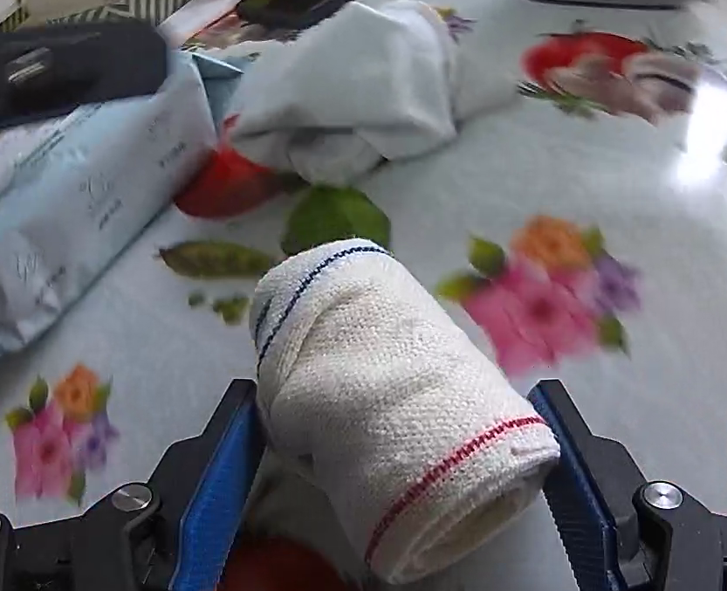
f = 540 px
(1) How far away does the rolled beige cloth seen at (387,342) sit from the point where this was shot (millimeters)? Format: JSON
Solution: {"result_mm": 105}
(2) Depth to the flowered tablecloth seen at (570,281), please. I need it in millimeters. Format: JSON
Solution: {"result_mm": 150}
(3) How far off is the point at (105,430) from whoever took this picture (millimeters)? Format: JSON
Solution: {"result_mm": 159}
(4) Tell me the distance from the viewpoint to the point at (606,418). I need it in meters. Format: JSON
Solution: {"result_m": 0.124}
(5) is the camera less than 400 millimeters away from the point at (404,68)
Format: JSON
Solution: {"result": true}
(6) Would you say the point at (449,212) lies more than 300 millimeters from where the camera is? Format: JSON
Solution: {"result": false}
